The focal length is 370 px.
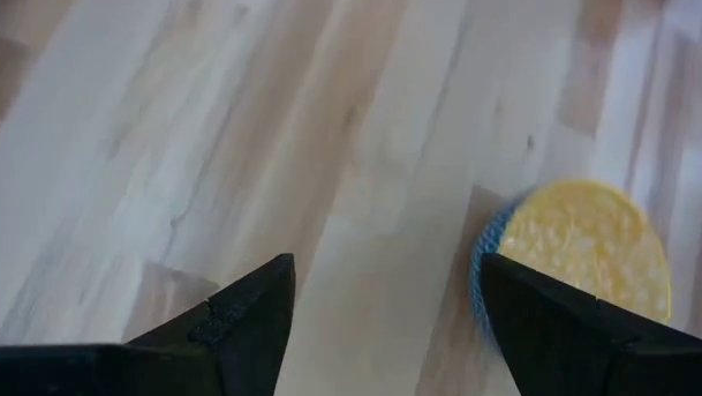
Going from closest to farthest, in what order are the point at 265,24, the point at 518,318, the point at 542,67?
1. the point at 518,318
2. the point at 265,24
3. the point at 542,67

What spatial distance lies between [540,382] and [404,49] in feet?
0.772

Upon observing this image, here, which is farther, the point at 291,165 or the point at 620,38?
the point at 620,38

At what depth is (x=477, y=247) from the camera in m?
0.248

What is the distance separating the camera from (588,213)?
0.221 m

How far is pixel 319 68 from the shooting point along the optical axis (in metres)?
0.244

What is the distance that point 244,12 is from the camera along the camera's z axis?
0.236 meters

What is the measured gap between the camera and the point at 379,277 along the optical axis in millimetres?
233

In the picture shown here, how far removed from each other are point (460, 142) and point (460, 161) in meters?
0.014

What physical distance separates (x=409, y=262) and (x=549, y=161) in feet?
0.462

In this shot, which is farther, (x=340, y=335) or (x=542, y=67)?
(x=542, y=67)

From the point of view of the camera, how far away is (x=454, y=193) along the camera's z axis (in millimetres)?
257

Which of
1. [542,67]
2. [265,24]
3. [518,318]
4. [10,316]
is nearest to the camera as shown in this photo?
[518,318]

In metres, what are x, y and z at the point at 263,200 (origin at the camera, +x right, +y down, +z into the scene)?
(-0.052, 0.001, 0.221)

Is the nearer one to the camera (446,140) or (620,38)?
(446,140)

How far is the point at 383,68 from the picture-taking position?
10.11 inches

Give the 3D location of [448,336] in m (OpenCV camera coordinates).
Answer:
(0.064, 0.090, 0.240)

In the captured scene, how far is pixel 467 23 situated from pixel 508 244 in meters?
0.174

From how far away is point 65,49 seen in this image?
204 mm

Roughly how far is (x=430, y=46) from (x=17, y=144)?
0.835ft

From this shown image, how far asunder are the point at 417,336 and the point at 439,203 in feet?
0.288

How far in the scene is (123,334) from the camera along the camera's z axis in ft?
0.628

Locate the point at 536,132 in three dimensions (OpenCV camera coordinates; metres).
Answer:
(0.143, -0.050, 0.285)
